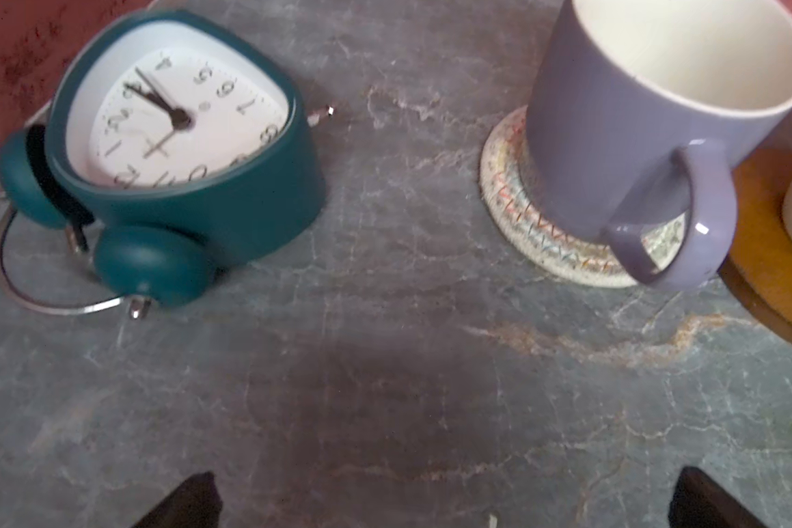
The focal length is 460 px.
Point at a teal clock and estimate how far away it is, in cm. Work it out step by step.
Location: (169, 149)
Opposite edges: (72, 63), (208, 286)
Size in pixels = √((208 − 72)² + (286 − 63)²) = 261 px
True size ≈ 8.7 cm
Depth = focal length × true size ÷ size in pixels = 460 × 8.7 ÷ 261 = 15.3 cm
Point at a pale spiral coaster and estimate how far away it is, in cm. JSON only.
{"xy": [583, 263], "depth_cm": 20.8}
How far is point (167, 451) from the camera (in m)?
0.157
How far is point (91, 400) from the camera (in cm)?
16.1
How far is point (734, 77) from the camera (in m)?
0.185
